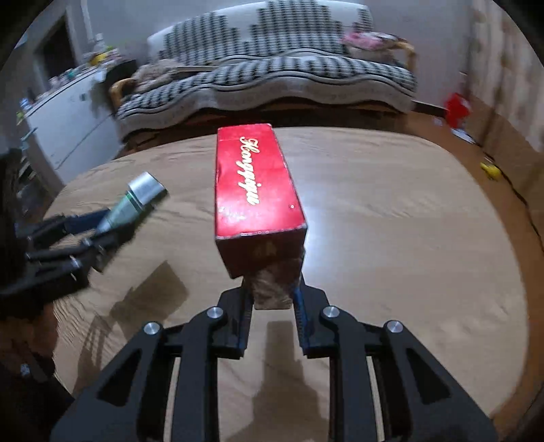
What's the depth of the surface at (186, 236) in this frame? About 24.6 centimeters
how far between the surface at (277, 55) and the red cigarette pack at (255, 184) About 136.4 centimeters
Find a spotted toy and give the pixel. No spotted toy in this image
